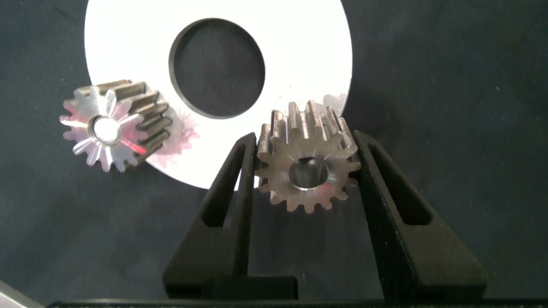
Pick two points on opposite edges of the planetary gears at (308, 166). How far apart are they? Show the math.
Actual span: about 4.6 cm
Opposite edges: (305, 209), (313, 102)
Apparent span = sqrt((313 - 305)^2 + (209 - 102)^2) = 107 px
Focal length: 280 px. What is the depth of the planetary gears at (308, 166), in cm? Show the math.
Distance from the camera = focal length * actual span / apparent span = 280 * 4.6 / 107 = 12.0 cm
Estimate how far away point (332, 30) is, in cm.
13.2
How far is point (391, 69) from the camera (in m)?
0.143
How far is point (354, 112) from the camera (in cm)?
15.2
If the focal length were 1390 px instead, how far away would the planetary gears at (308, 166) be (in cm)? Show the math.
Distance from the camera = focal length * actual span / apparent span = 1390 * 4.6 / 107 = 59.8 cm
